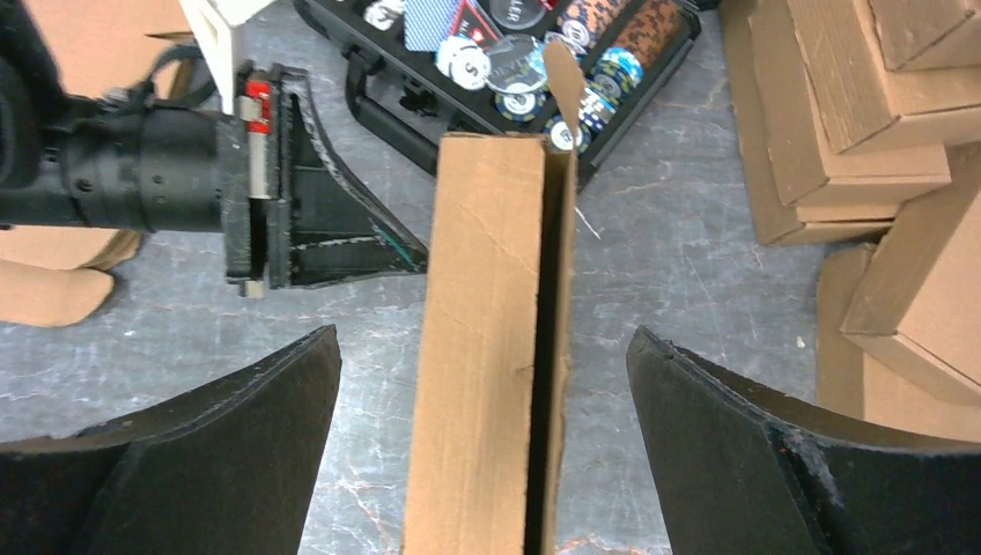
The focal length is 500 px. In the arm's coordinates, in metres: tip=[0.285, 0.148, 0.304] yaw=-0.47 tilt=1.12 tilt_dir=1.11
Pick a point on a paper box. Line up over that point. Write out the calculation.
Paper box: at (928, 29)
Going straight down, the gripper lands at: (485, 360)
Offset right in the picture ≈ 0.261 m
Offset up in the picture ≈ 0.194 m
Picture right, in the arm's axes = (cos(yaw), sin(yaw)) = (cos(-0.47), sin(-0.47)) = (0.892, -0.453)
Picture up, in the arm's axes = (-sin(yaw), cos(yaw)) = (0.453, 0.892)
Move = offset right × picture right + offset up × picture up = 0.261 × (0.892, -0.453) + 0.194 × (0.453, 0.892) = (0.321, 0.055) m
Goal = tip + move = (0.285, 0.148) + (0.321, 0.055) = (0.606, 0.203) m
Length of the move = √(0.321² + 0.055²) = 0.326 m
Lined up before the move (within 0.02 m)? 0.326 ≥ 0.02, so no
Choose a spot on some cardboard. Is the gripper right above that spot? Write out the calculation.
Cardboard: at (823, 178)
Going straight down, the gripper lands at: (485, 360)
Offset right in the picture ≈ 0.243 m
Offset up in the picture ≈ 0.136 m
Picture right, in the arm's axes = (cos(yaw), sin(yaw)) = (cos(-0.47), sin(-0.47)) = (0.892, -0.453)
Picture up, in the arm's axes = (-sin(yaw), cos(yaw)) = (0.453, 0.892)
Move = offset right × picture right + offset up × picture up = 0.243 × (0.892, -0.453) + 0.136 × (0.453, 0.892) = (0.278, 0.011) m
Goal = tip + move = (0.285, 0.148) + (0.278, 0.011) = (0.563, 0.159) m
Length of the move = √(0.278² + 0.011²) = 0.278 m
Lined up (within 0.02 m)? 0.278 ≥ 0.02, so no
